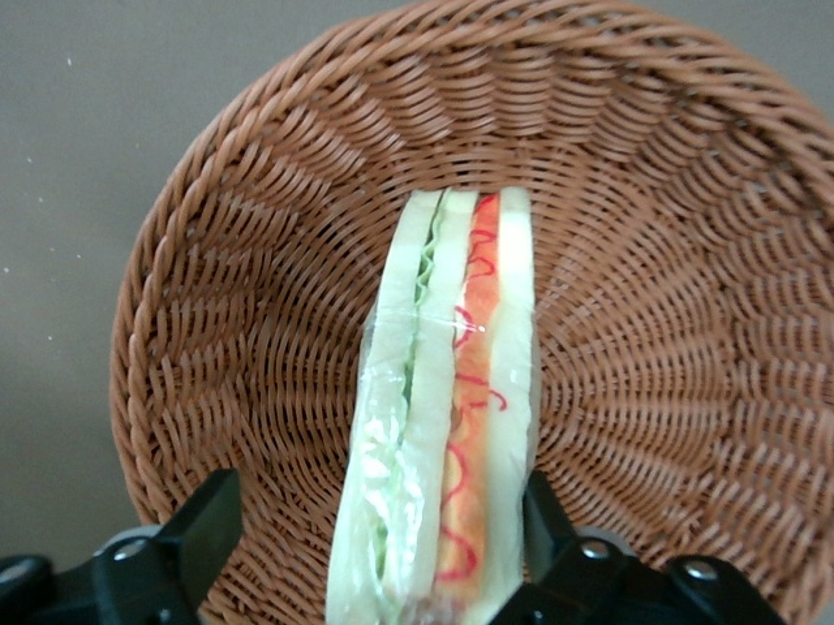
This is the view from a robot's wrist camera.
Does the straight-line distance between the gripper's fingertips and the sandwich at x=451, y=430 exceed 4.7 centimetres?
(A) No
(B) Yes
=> (A)
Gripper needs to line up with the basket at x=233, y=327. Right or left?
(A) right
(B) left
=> (B)
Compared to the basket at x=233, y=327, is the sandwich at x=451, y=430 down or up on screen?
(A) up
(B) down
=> (B)
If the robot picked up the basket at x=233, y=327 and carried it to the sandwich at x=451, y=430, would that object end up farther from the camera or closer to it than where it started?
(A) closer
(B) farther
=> (A)
